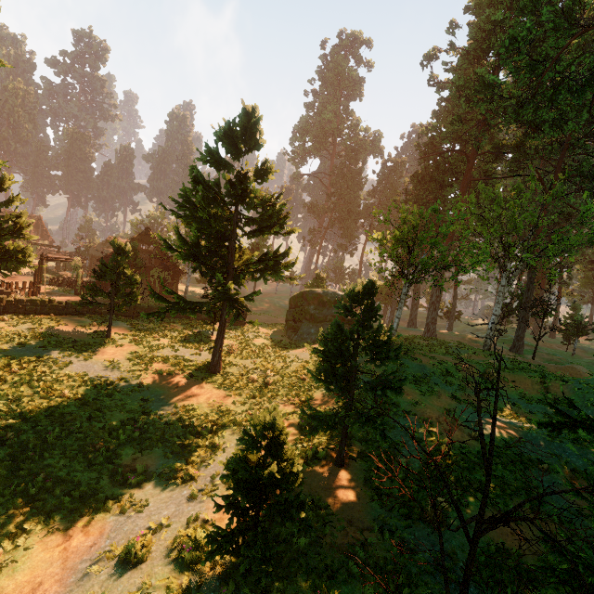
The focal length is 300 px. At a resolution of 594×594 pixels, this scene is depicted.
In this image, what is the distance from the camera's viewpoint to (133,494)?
29.0 feet

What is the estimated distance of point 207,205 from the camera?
608 inches

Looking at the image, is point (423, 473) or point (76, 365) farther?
point (76, 365)

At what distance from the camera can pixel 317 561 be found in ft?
21.6

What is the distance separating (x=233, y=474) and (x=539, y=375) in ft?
70.2

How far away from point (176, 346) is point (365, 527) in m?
15.9

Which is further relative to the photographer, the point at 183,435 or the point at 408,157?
the point at 408,157

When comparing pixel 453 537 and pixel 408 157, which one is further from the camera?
pixel 408 157

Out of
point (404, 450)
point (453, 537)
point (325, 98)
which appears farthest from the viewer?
point (325, 98)

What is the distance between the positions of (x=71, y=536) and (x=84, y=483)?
6.41 ft

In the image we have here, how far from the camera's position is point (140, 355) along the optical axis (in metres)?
17.2

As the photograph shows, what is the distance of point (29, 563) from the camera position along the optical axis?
6.72 m

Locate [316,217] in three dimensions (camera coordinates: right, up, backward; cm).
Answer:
(408, 1623, -6075)

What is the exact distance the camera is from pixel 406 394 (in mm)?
15055

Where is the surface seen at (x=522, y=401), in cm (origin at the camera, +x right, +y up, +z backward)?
(1294, -598, -1700)

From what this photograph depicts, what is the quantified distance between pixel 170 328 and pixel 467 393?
71.8ft

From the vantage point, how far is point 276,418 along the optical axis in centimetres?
558

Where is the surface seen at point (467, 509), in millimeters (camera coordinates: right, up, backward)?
(4937, -6148, -8609)

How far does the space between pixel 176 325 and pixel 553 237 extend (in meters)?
32.6

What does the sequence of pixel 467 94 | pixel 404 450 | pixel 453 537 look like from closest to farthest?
pixel 453 537 → pixel 404 450 → pixel 467 94

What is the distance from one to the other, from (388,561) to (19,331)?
2114 cm

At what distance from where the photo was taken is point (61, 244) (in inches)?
2773

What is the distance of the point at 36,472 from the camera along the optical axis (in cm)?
917
